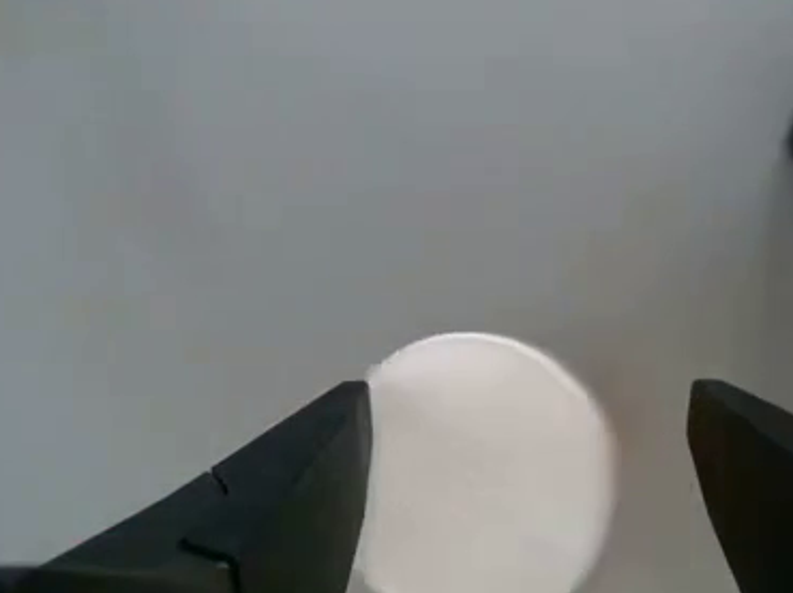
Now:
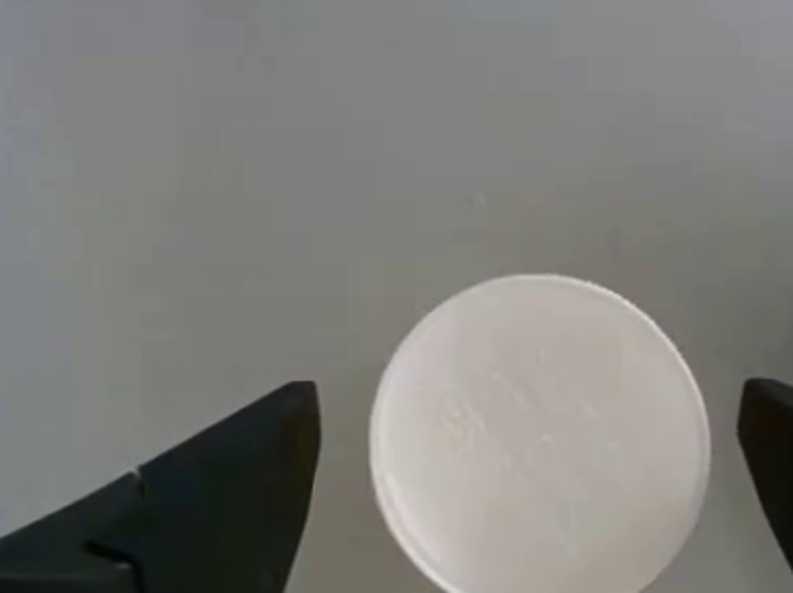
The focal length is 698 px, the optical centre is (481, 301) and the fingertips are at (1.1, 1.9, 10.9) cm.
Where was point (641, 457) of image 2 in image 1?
[552, 485]
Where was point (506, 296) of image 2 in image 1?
[416, 360]
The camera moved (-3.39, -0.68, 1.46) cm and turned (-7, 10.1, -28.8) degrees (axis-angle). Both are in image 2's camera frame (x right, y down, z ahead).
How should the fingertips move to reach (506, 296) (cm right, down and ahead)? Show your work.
In image 1: (416, 360)
Lens distortion: small
With the camera's turn undone = (416, 360) rotated by (7, -10.1, 28.8) degrees = (294, 207)
Shift in x = 294 - 506 = -212 px
Pixels from centre = 294 - 481 = -187 px
Depth = (focal length · move right - pixels from centre · move ahead) / shift = (698 · (-3.39) - (-187) · 1.46) / (-212) = (-2366.22 - (-273.02)) / (-212) = -2093.2 / (-212) = 9.9 cm
Right of the camera = (x - centre x) · depth / focal length = (506 - 481) · 9.9 / 698 = 0.4 cm
Down from the camera = (y - centre y) · depth / focal length = (296 - 301) · 9.9 / 698 = -0.1 cm
Offset = (right, down, depth) - fingertips = (0.4, -0.1, 9.9) - (1.1, 1.9, 10.9) = (-0.7, -2.0, -1.0) cm
Between the fingers? no
